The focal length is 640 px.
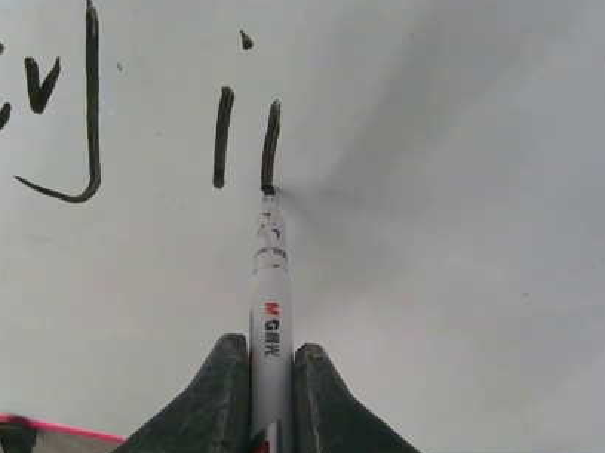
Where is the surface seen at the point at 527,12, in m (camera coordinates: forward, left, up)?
(0.135, -0.046, 0.043)

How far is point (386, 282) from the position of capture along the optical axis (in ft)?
0.695

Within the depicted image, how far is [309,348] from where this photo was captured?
137mm

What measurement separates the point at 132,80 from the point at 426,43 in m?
0.075

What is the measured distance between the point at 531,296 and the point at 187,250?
0.377 ft

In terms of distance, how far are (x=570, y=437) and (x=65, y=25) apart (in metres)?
0.252

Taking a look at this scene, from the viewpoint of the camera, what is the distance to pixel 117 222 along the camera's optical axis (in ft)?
0.691

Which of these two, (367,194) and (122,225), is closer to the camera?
(367,194)

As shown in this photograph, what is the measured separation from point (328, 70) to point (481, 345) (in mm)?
124

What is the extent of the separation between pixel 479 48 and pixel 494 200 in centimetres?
5.0

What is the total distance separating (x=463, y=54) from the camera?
146 mm

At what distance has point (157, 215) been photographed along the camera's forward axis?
20.5 cm

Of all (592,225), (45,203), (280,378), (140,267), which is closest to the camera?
(280,378)

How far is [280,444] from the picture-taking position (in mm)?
102

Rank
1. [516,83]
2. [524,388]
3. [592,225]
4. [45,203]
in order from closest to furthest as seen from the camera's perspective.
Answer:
[516,83]
[592,225]
[45,203]
[524,388]

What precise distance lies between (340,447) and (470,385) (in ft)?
0.589

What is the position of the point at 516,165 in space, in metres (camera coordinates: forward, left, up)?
(0.168, -0.055, 0.016)

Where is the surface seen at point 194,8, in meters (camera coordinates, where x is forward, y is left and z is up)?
(0.149, 0.025, 0.049)

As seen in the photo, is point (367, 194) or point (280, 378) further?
point (367, 194)

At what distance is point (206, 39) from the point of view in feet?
0.511

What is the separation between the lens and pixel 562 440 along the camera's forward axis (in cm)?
27.6

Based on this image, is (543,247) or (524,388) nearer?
(543,247)

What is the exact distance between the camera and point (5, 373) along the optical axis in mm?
298
